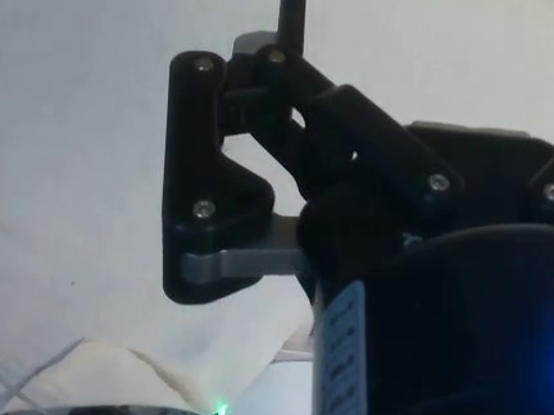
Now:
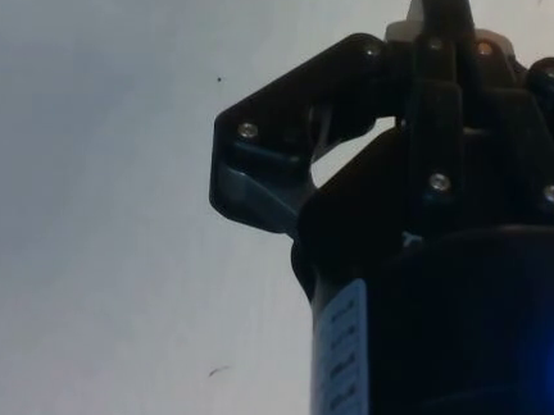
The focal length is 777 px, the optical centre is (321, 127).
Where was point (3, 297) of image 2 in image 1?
[26, 72]
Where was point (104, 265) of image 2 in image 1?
[115, 39]
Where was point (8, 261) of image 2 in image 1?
[26, 37]
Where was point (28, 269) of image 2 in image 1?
[46, 44]
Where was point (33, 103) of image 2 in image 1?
out of view
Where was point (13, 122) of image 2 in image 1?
out of view
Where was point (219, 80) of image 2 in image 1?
out of view
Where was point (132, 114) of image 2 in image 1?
out of view
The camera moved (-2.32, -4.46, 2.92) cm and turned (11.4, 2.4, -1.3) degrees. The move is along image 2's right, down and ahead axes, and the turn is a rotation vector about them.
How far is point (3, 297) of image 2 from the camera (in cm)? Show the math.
Match in image 1: (26, 72)
Lens distortion: small
Without the rotation = (26, 72) rotated by (-11.4, -2.4, 1.3) degrees = (-14, 220)
Shift in y = 220 − 297 = -77 px
Pixels from centre = 220 − 127 = 93 px
Depth = (focal length × move down − pixels from centre × move ahead) ÷ shift = (777 × (-4.46) − 93 × 2.92) ÷ (-77) = (-3465.42 − 271.56) ÷ (-77) = -3736.98 ÷ (-77) = 48.5 cm
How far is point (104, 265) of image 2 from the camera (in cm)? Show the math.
Match in image 1: (115, 39)
Lens distortion: small
Without the rotation = (115, 39) rotated by (-11.4, -2.4, 1.3) degrees = (81, 189)
Shift in y = 189 − 265 = -76 px
Pixels from centre = 189 − 127 = 62 px
Depth = (focal length × move down − pixels from centre × move ahead) ÷ shift = (777 × (-4.46) − 62 × 2.92) ÷ (-76) = (-3465.42 − 181.04) ÷ (-76) = -3646.46 ÷ (-76) = 48.0 cm
